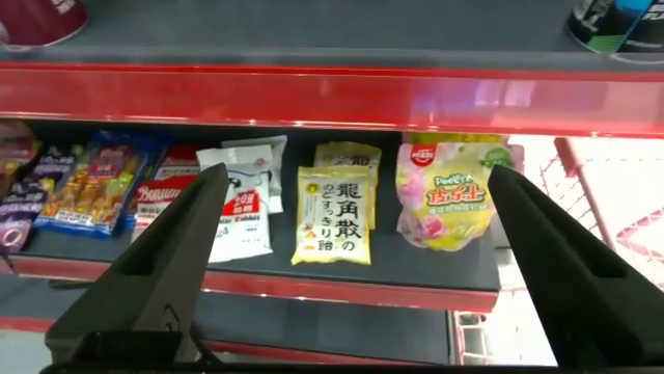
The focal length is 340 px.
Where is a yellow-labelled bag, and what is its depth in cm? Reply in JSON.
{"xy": [334, 216], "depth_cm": 60.2}
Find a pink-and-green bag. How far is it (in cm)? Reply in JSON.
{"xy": [447, 197], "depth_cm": 49.6}
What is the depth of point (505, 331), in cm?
97.9
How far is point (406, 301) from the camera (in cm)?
57.2
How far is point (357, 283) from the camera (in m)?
0.56
